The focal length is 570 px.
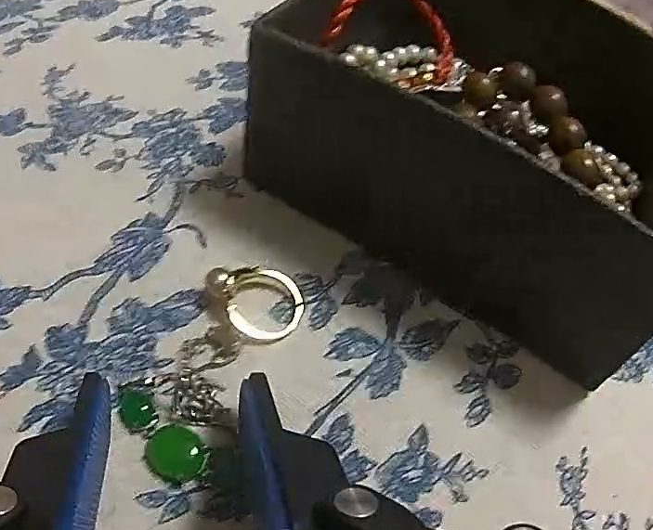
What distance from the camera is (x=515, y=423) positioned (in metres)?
0.14

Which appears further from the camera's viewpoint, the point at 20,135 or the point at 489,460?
the point at 20,135

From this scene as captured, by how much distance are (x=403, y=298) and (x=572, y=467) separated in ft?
0.23

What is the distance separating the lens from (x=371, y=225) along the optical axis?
16.2 cm

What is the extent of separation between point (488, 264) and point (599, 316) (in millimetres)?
33

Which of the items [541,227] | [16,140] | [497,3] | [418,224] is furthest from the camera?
[497,3]

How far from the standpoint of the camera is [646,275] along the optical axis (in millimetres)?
119

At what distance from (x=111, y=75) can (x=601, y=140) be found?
0.673ft

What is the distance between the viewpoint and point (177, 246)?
0.16 m

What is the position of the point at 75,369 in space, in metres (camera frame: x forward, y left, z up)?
(0.132, 0.062, -0.027)

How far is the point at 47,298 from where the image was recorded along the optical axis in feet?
0.47

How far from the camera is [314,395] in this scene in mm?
141

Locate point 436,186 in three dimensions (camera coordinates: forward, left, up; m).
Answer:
(0.139, -0.028, 0.019)

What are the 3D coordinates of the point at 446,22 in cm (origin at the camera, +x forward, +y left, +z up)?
(22.7, -5.6, 10.1)

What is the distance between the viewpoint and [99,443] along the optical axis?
101 millimetres

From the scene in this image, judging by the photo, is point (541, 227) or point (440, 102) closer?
point (541, 227)

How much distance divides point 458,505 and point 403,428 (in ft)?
0.08

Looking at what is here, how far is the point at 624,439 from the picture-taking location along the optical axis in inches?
5.79

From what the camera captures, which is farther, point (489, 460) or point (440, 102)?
point (440, 102)

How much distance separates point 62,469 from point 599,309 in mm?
125

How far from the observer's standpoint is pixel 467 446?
5.47 inches

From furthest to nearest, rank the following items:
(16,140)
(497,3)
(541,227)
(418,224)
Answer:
(497,3) > (16,140) > (418,224) > (541,227)

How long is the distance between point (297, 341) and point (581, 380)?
0.08 metres
